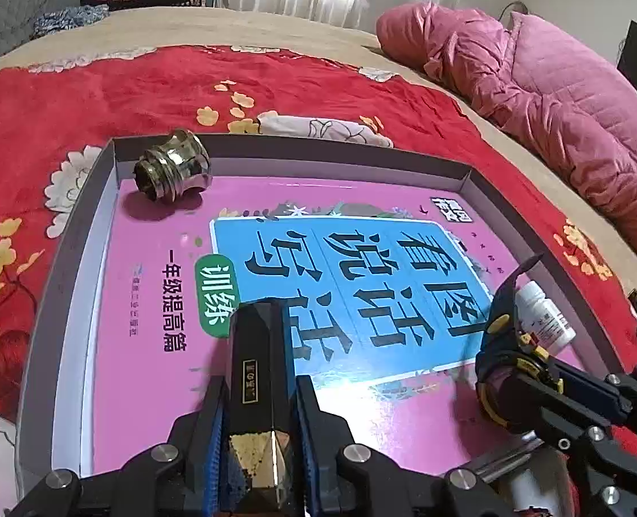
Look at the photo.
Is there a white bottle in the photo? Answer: Yes, there is a small white bottle on the right side of the tray.
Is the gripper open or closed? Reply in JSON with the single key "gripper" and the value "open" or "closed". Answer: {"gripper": "open"}
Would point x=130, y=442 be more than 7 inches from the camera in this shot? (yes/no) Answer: no
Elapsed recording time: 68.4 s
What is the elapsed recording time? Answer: The elapsed recording time is 68.4 seconds.
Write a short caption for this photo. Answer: A robot gripper reaches over a tray on a bed, with a pink book, a brass-coloured metal piece and a white bottle inside it.
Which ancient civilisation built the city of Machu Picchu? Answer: The Inca
